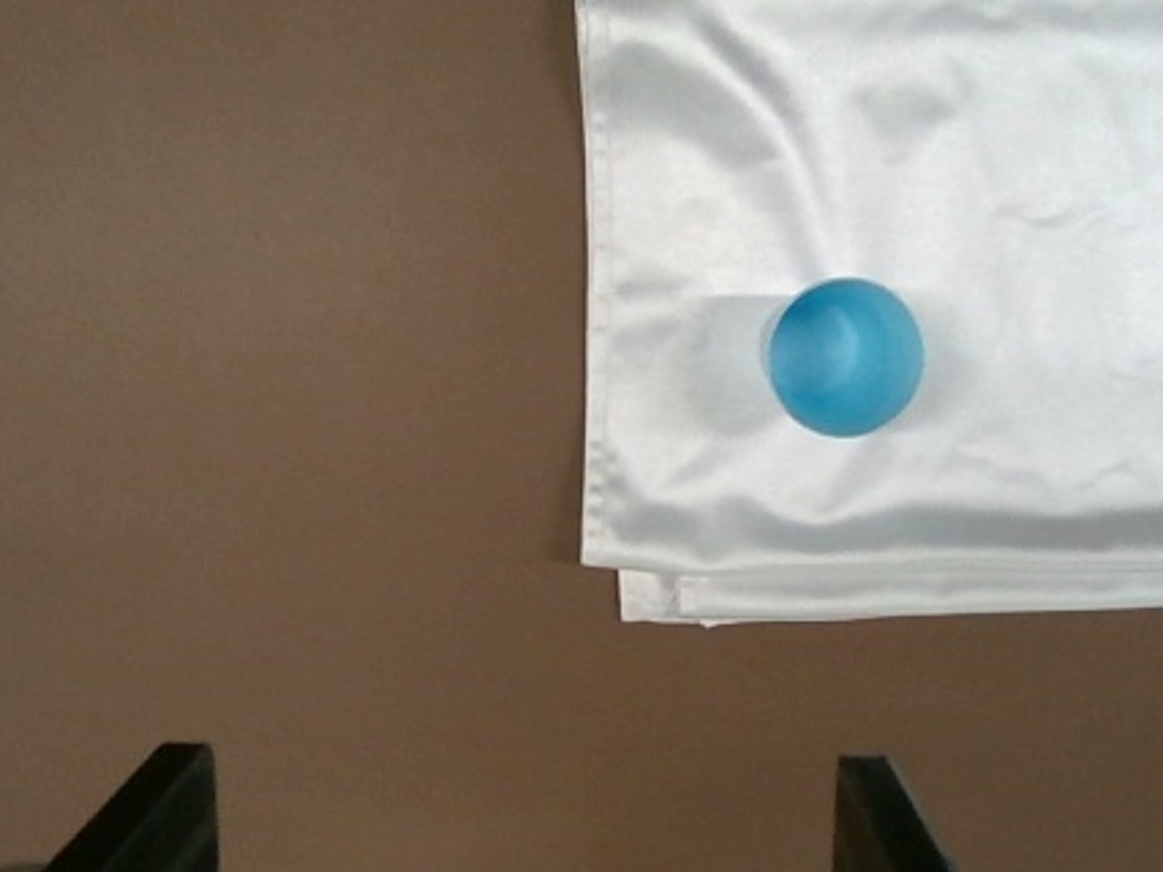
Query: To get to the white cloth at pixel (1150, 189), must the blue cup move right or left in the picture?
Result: Right
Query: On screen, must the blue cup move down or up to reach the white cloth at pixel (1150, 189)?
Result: Up
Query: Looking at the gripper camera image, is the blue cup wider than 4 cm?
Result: Yes
